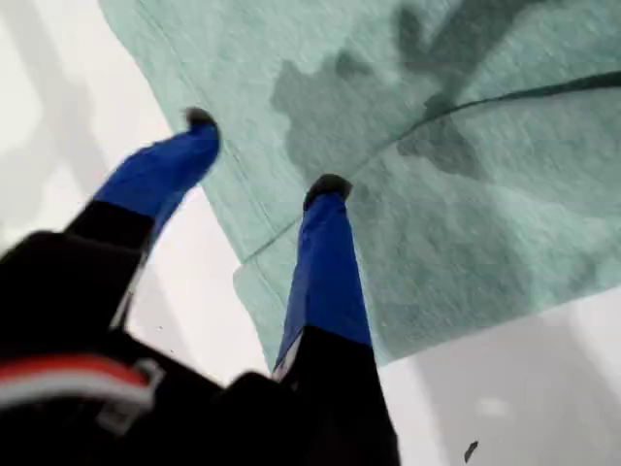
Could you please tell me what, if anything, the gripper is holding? The gripper isn't holding anything.
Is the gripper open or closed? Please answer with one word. Open
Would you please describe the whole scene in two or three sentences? A mint-green cloth with a visible fold or overlapping edge lies on a white surface. Two dark gripper fingers with blue coverings and dark tips reach in from the lower left. Shadows fall across the cloth and the surface.
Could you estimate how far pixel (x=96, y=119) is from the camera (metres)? 0.280 metres
